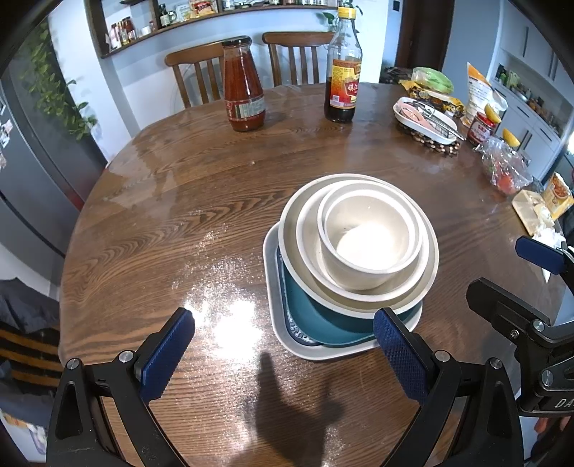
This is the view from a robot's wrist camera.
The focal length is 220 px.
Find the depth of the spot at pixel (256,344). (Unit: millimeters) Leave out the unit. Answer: 196
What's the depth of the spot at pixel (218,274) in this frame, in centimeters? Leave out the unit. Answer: 23.4
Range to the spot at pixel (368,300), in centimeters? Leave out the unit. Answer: 14.5
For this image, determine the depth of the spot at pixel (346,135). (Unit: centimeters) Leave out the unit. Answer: 36.2
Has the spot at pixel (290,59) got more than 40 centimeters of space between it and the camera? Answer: Yep.
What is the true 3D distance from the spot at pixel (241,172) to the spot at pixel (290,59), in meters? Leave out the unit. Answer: 1.055
